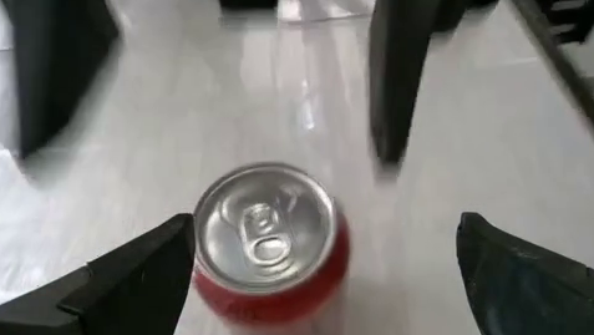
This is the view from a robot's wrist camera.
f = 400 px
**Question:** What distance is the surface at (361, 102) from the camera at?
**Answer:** 0.369 m

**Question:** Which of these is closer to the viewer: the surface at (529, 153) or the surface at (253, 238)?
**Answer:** the surface at (253, 238)

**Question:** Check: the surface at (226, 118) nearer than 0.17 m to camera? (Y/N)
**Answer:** N

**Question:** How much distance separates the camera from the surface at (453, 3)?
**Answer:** 0.114 m

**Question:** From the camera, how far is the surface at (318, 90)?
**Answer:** 0.383 m

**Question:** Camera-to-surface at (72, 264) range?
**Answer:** 0.286 m

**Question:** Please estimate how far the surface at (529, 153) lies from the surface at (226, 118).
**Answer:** 0.256 m

